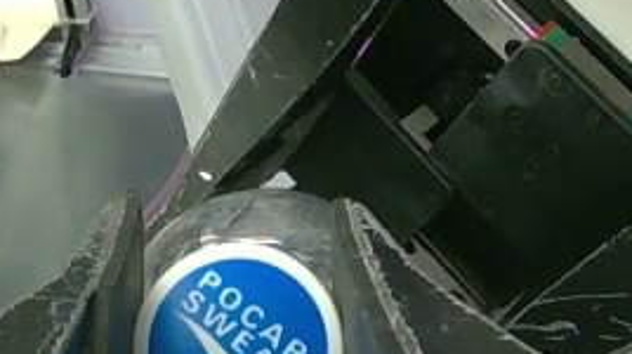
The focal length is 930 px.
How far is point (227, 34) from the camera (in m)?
0.55
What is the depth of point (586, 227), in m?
0.20
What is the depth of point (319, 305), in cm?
10.1
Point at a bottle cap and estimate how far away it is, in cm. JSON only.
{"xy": [237, 331], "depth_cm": 11.1}
